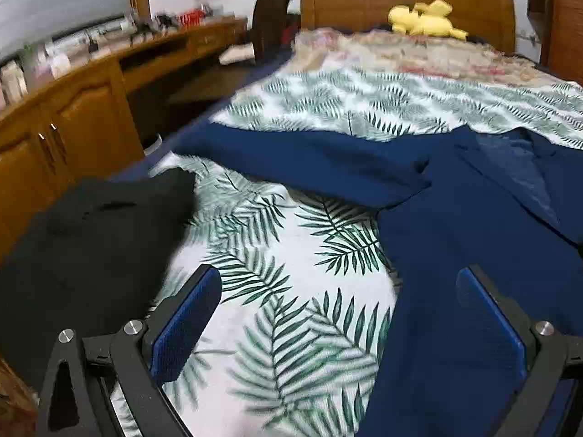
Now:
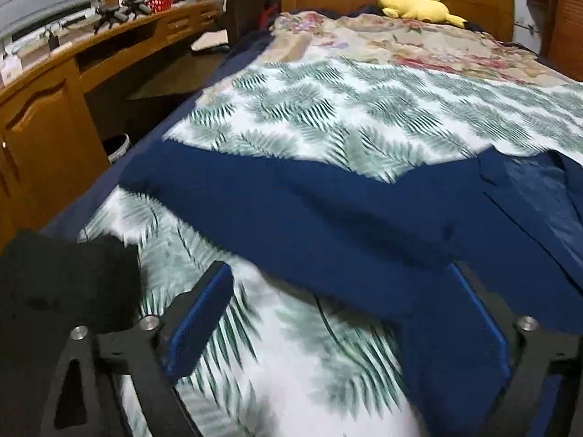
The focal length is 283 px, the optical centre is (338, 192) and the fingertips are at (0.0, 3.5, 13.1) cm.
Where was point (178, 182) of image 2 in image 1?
[225, 147]
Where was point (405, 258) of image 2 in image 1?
[392, 180]
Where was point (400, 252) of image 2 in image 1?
[384, 175]
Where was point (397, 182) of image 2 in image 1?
[388, 142]
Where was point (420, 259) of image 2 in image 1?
[403, 181]
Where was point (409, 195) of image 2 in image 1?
[396, 149]
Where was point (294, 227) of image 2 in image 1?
[311, 163]
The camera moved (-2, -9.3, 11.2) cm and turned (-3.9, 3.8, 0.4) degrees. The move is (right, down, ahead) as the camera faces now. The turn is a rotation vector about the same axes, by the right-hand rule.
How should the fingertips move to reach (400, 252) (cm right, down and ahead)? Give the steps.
In image 1: (384, 175)
Lens distortion: small
Without the rotation = (384, 175) rotated by (3.9, -3.8, -0.4) degrees = (365, 156)
Disparity in y = 156 - 252 = -96 px
Pixels from centre = 156 - 192 = -36 px
Depth = (focal length * move down - pixels from centre * move ahead) / disparity = (283 * (-9.3) - (-36) * 11.2) / (-96) = (-2631.9 - (-403.2)) / (-96) = -2228.7 / (-96) = 23.2 cm
Right of the camera ~ 5.3 cm
Down from the camera ~ 5.1 cm
Offset = (right, down, depth) - fingertips = (5.3, 5.1, 23.2) - (0.0, 3.5, 13.1) = (5.3, 1.6, 10.1) cm
Between the fingers? no
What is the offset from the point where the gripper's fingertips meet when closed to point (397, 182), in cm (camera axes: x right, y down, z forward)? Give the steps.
In image 1: (388, 142)
Lens distortion: small
Without the rotation = (388, 142) rotated by (3.9, -3.8, -0.4) degrees = (369, 122)
Disparity in y = 122 - 182 = -60 px
Pixels from centre = 122 - 192 = -70 px
Depth = (focal length * move down - pixels from centre * move ahead) / disparity = (283 * (-9.3) - (-70) * 11.2) / (-60) = (-2631.9 - (-784)) / (-60) = -1847.9 / (-60) = 30.8 cm
Right of the camera ~ 6.6 cm
Down from the camera ~ -1.0 cm
Offset = (right, down, depth) - fingertips = (6.6, -1.0, 30.8) - (0.0, 3.5, 13.1) = (6.6, -4.5, 17.7) cm
Between the fingers? no
